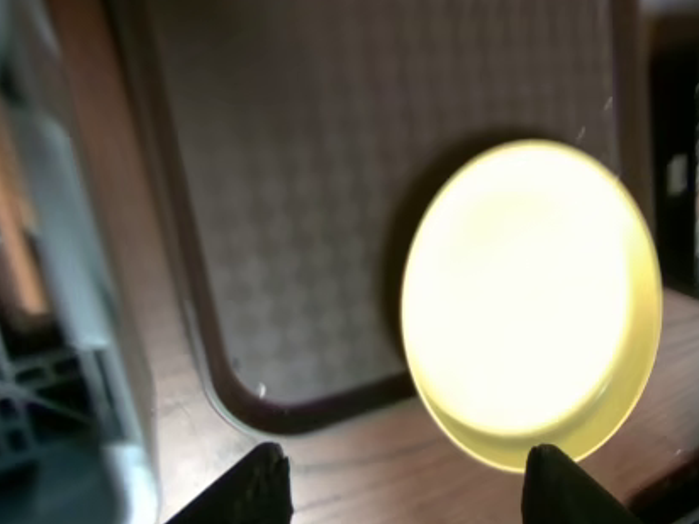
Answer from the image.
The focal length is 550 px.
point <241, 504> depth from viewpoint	71 mm
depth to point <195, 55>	250 mm
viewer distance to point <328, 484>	300 mm
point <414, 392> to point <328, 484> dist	69 mm
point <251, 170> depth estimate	264 mm
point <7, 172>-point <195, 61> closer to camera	point <7, 172>
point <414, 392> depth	310 mm
